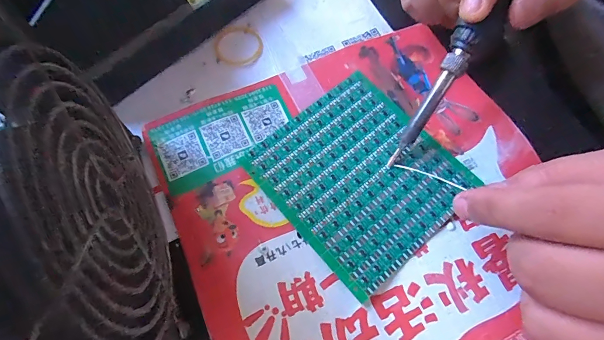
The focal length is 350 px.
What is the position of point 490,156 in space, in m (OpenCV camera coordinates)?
(0.107, -0.007, 0.200)

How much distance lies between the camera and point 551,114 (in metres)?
0.254

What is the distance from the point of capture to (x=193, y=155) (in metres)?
0.202

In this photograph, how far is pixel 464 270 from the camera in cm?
17.8

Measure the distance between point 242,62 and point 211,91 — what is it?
1.17 inches

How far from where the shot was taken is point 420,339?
167 millimetres

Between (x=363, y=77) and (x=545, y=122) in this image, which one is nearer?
(x=363, y=77)

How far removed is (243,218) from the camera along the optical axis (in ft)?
0.618

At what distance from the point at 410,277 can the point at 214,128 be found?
13.5cm

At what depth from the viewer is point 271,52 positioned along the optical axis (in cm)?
23.5

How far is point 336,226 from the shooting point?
18.5 centimetres

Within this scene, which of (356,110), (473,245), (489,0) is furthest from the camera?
(356,110)

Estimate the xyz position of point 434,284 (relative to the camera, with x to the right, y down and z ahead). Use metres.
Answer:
(0.066, 0.057, 0.174)

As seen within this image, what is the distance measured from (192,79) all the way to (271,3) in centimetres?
8.2

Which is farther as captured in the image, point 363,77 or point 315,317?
point 363,77

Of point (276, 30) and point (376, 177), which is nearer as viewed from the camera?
point (376, 177)

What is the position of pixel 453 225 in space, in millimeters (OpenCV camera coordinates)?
(81, 29, 188)

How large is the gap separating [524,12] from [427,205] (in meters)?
0.103

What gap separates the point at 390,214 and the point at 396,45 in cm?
11.8

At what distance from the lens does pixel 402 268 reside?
178mm

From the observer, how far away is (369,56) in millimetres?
228

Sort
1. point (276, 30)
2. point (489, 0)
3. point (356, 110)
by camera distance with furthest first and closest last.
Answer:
point (276, 30) → point (356, 110) → point (489, 0)

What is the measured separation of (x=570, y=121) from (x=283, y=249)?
0.225m
